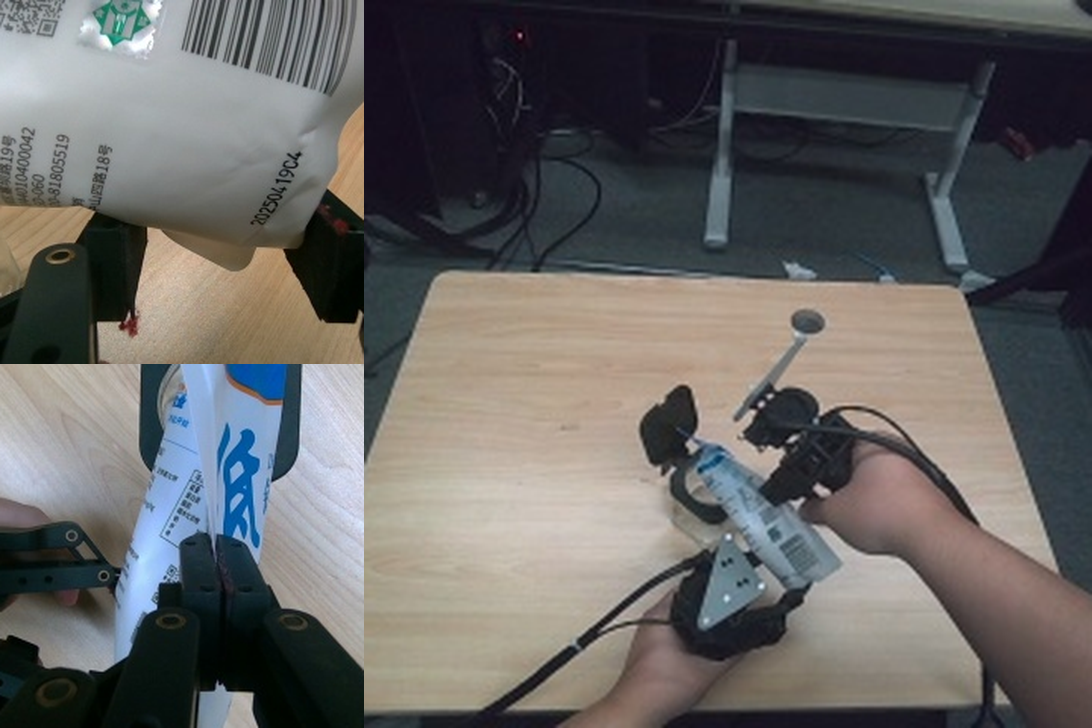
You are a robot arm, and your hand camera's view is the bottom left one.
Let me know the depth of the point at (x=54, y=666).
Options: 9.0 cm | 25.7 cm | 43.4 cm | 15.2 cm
25.7 cm

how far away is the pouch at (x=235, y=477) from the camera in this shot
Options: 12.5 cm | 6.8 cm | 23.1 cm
12.5 cm

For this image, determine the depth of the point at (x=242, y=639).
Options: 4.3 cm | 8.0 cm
8.0 cm

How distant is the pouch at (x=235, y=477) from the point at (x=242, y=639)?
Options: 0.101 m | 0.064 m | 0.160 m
0.064 m

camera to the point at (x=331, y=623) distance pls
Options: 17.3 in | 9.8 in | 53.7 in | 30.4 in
9.8 in

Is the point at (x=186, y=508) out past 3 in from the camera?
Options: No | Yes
Yes

